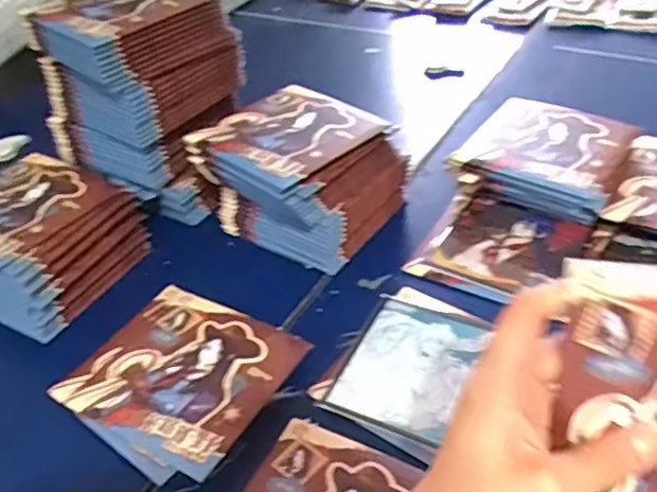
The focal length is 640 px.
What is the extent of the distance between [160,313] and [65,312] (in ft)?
0.26

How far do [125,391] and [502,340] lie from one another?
26.0 cm

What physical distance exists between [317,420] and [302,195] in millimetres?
157

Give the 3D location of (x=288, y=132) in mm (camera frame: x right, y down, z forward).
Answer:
(-31, -89, 501)

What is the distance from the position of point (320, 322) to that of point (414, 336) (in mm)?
72

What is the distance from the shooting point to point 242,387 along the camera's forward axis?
1.371ft

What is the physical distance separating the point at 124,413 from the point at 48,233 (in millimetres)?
152

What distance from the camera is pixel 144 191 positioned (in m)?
0.55

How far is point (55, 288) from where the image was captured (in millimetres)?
477

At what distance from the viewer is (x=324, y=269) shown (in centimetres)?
50.8

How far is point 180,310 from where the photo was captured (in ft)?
1.57

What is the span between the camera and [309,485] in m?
0.37

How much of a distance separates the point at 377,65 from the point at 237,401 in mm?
559

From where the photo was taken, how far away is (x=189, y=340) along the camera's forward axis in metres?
0.45

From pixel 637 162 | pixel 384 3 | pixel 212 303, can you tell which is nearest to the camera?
pixel 212 303

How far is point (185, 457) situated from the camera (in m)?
0.38

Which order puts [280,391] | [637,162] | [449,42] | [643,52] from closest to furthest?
[280,391] < [637,162] < [643,52] < [449,42]

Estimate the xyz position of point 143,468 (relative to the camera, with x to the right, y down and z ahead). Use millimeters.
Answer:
(-113, 135, 393)

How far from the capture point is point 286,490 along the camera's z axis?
1.224 feet

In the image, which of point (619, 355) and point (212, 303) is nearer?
point (619, 355)

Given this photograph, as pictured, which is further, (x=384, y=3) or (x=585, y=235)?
(x=384, y=3)

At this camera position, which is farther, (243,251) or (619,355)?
(243,251)

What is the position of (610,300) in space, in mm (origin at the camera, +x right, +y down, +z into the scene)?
(116, 22, 264)
